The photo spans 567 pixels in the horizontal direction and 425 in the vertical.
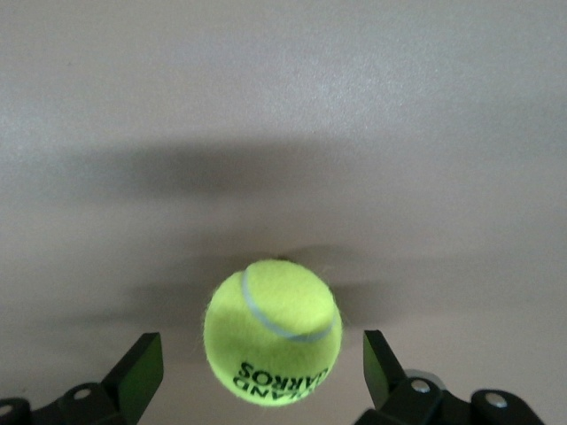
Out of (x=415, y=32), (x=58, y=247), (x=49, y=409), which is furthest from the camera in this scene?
(x=58, y=247)

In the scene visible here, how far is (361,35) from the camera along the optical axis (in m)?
0.170

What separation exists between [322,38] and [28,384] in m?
0.273

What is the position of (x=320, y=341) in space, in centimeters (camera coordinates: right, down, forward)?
(1.5, 5.5, 14.7)

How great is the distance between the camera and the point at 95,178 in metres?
0.186

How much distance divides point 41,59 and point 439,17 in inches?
7.90

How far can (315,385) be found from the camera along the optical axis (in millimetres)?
152

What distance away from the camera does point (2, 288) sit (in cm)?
20.2

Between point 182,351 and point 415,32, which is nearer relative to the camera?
point 415,32

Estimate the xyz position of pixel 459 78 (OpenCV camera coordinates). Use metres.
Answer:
(0.089, -0.070, 0.174)

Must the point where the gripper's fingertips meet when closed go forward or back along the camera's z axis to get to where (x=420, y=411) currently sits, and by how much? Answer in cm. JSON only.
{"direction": "back", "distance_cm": 7.0}

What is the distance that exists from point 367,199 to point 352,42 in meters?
0.081

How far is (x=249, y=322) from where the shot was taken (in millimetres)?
142

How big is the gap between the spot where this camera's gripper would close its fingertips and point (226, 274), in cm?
5.0

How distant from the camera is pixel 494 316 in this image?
20.6cm

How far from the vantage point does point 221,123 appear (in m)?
0.180

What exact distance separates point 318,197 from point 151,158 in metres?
0.093

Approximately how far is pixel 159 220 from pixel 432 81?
16.4 centimetres

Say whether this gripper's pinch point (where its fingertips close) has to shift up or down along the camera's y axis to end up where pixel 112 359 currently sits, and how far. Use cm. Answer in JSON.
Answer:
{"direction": "down", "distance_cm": 3.2}

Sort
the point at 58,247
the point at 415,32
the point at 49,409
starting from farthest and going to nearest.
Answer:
the point at 58,247, the point at 415,32, the point at 49,409

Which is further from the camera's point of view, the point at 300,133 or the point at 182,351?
the point at 182,351

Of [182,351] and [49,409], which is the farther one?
[182,351]

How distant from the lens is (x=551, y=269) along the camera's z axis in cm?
19.9

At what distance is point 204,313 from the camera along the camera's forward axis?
0.206 m

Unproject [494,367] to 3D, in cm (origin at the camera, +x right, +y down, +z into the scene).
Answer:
(13.2, 9.7, 21.5)

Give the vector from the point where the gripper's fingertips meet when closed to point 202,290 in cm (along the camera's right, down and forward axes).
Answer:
(-3.8, -1.4, 3.8)

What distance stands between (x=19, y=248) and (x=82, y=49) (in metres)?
0.118
